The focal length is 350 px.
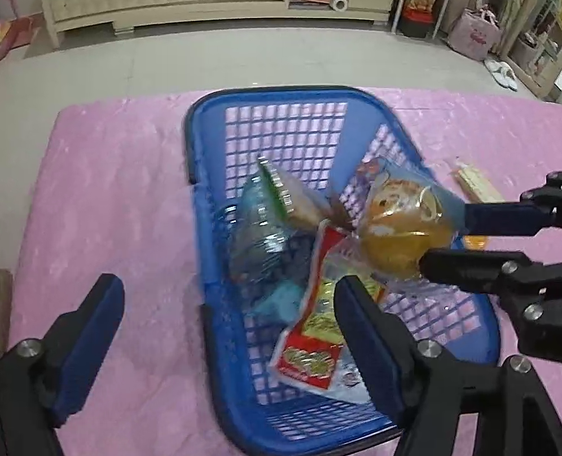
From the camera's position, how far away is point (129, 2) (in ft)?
3.680

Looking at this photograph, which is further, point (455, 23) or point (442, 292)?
point (455, 23)

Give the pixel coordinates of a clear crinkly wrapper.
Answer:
[261,230]

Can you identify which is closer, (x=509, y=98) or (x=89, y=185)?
(x=89, y=185)

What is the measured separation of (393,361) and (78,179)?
1.234 feet

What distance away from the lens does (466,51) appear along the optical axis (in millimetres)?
1552

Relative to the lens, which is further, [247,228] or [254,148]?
[254,148]

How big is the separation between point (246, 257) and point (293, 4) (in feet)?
5.000

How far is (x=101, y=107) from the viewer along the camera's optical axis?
40.5cm

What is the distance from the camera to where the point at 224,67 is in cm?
118.0

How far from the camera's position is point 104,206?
0.329 meters

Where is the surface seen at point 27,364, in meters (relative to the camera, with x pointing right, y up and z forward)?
(-0.056, -0.034, 0.059)

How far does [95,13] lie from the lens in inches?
43.58

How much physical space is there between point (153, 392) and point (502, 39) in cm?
233.9

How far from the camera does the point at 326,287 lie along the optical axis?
0.900ft

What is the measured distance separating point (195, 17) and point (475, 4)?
1542mm

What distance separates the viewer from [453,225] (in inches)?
6.35

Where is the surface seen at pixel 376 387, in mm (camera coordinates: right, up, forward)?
(26, -42, 83)
